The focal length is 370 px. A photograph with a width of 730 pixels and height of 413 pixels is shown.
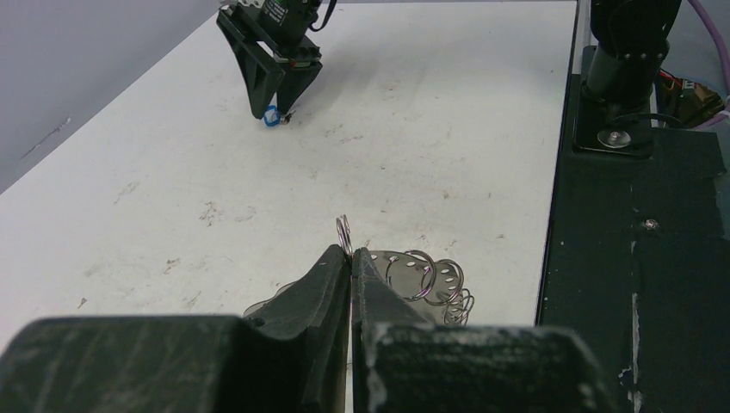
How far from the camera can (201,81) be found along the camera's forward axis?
627 millimetres

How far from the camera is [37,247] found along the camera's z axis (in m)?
0.44

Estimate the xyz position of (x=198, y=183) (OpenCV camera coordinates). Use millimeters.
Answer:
(-205, -34, 463)

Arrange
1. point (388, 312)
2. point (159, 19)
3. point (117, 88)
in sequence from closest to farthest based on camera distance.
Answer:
point (388, 312) → point (117, 88) → point (159, 19)

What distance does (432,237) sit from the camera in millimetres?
355

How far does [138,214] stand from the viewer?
448 mm

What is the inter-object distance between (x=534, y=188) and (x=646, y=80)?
162 millimetres

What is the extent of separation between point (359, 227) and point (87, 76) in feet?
1.97

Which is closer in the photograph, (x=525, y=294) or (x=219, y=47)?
(x=525, y=294)

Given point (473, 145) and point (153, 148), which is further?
point (153, 148)

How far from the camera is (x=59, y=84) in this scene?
1.991ft

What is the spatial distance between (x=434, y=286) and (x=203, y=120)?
426 millimetres

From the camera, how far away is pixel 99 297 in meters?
0.38

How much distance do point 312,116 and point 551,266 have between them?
1.140 ft

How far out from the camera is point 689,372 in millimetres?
252

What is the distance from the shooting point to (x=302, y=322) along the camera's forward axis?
7.5 centimetres

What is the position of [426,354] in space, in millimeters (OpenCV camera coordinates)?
(5, 12, 31)

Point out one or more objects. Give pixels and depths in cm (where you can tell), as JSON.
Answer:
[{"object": "black base plate", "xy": [655, 258], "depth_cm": 30.4}, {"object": "blue key", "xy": [272, 117], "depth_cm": 50.9}, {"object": "keyring", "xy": [430, 280]}]
